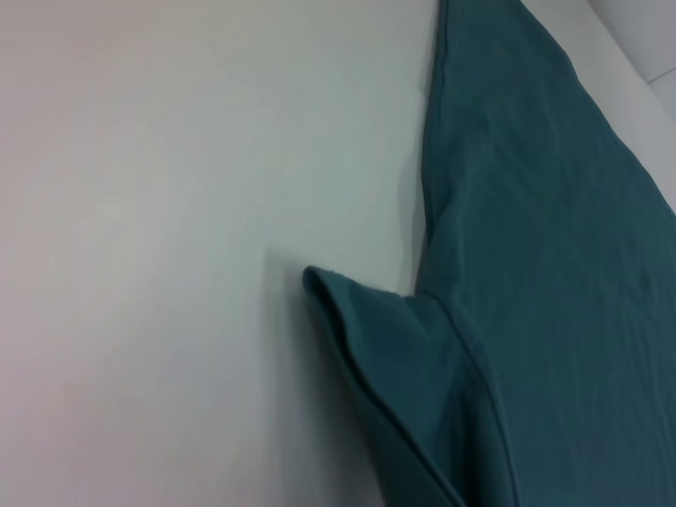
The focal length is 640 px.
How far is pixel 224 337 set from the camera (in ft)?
0.66

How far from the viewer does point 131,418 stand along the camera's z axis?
16.9 cm

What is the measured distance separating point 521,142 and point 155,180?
1.059 feet

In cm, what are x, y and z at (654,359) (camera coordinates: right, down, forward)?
(23.7, 7.5, 47.6)

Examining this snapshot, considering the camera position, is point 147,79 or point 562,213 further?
point 562,213

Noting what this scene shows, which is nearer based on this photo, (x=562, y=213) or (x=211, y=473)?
(x=211, y=473)

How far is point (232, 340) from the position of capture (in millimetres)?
203

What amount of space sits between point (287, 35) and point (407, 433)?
0.18 metres

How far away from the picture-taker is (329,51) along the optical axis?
0.32 m

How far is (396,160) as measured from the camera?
0.32 m

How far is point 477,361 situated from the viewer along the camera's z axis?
287 mm

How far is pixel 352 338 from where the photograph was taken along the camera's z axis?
240mm

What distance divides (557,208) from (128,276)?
0.35 metres

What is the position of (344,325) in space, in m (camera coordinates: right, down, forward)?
(0.005, 0.026, 0.240)

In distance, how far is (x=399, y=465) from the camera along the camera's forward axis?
0.23 m

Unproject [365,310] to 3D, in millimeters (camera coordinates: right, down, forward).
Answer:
(14, 21, 254)

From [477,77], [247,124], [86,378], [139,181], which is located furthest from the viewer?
[477,77]

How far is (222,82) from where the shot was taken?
24.9 centimetres

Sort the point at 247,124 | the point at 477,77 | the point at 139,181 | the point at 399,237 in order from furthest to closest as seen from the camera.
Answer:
the point at 477,77 > the point at 399,237 > the point at 247,124 > the point at 139,181

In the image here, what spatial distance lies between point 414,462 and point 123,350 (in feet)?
0.37

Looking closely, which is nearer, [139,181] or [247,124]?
[139,181]

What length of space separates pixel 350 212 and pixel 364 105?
0.07m

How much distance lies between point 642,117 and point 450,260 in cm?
61.8
